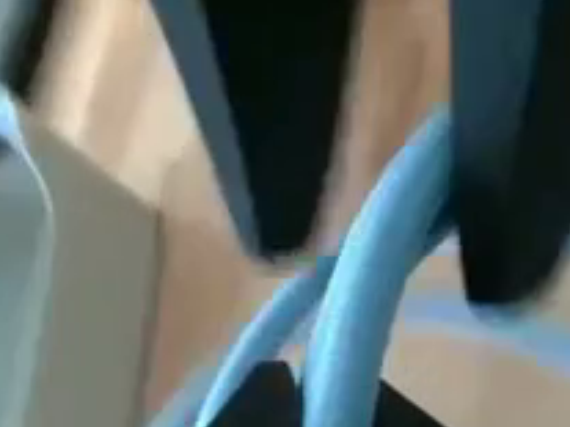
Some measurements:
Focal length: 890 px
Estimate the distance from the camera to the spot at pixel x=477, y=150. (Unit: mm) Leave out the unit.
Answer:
98
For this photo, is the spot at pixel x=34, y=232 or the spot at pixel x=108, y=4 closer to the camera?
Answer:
spot at pixel x=34, y=232
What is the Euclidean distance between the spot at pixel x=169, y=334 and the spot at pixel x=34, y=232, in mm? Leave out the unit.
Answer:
100
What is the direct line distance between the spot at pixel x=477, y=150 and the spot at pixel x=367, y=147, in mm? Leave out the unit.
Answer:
215
